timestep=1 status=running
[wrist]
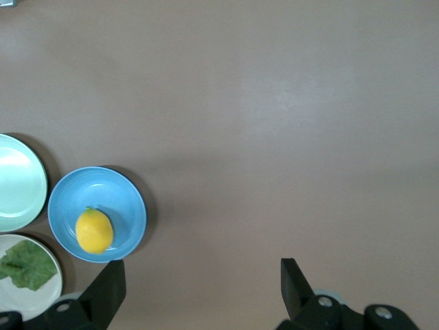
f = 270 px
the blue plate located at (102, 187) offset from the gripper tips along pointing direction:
374 mm
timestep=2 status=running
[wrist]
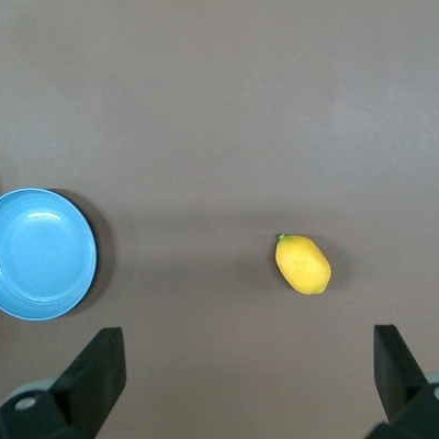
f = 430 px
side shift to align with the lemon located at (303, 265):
right: 47 mm
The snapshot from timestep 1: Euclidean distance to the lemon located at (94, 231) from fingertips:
403 mm
